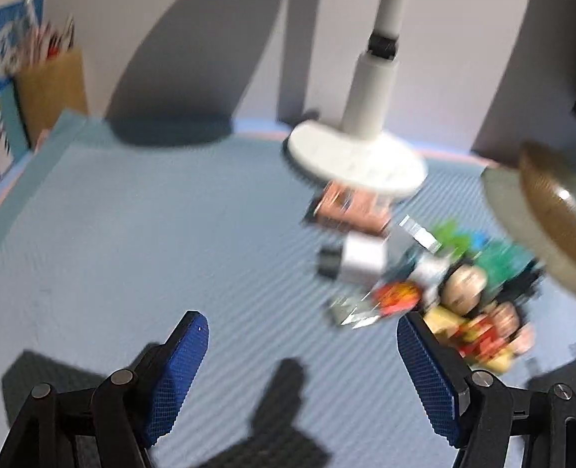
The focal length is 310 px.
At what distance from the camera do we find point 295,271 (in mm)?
212

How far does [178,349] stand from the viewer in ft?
0.282

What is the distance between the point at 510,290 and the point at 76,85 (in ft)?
1.620

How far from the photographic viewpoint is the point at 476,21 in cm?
28.0

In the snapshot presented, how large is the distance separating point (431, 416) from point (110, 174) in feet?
0.997

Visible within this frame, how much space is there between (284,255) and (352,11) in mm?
299

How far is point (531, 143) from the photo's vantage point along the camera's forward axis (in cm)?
33.2

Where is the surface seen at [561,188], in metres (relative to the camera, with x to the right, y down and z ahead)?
(0.459, -0.078, 0.361)

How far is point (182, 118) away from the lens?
1.203ft

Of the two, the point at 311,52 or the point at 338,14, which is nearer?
the point at 338,14

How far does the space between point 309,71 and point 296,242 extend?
0.792ft

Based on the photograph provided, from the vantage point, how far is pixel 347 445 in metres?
0.131

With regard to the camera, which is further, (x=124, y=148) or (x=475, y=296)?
(x=124, y=148)

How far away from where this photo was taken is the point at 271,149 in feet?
1.046

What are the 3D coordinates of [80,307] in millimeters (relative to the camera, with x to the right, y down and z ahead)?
(-136, 48, 162)

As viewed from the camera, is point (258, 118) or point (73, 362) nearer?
point (73, 362)

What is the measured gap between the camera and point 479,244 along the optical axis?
231mm
